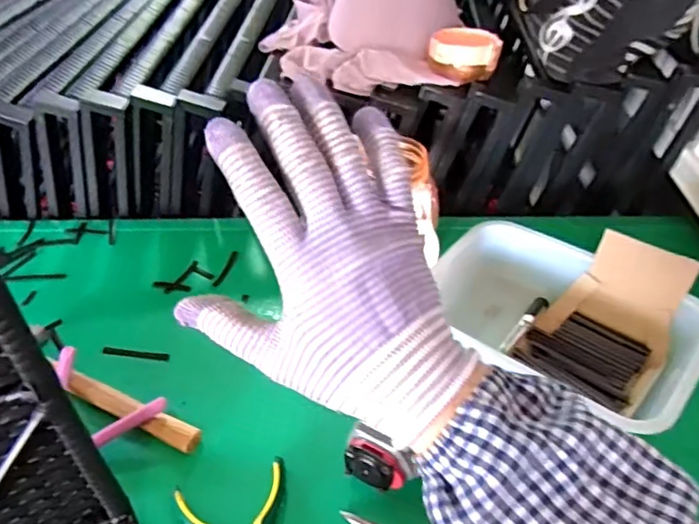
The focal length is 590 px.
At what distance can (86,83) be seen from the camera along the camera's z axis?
831 millimetres

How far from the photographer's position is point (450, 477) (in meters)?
0.27

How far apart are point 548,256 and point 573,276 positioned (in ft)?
0.12

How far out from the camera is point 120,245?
0.83 meters

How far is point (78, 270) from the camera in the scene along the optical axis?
79.4 centimetres

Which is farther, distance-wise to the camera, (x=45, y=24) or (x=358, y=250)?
(x=45, y=24)

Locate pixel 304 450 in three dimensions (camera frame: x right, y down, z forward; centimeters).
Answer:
(-4.5, 19.1, 57.9)

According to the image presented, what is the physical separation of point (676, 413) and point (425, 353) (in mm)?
389

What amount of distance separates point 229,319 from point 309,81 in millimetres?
126

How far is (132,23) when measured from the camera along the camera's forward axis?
100.0 centimetres

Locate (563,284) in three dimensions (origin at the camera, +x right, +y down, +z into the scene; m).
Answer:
(0.256, 0.030, 0.726)

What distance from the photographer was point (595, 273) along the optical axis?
696mm

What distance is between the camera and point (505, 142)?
819 mm

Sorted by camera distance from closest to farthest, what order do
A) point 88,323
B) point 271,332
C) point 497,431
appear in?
point 497,431
point 271,332
point 88,323

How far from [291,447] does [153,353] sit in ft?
0.71

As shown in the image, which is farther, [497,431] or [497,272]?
[497,272]

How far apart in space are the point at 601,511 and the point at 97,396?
0.52 m

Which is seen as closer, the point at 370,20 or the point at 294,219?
the point at 294,219

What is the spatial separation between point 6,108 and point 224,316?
66.2cm

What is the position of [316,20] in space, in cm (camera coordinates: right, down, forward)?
(-5.0, -34.4, 88.6)

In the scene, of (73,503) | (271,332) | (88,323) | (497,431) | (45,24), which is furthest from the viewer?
(45,24)

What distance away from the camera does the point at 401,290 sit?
285 mm

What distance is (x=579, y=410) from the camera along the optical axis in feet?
0.94
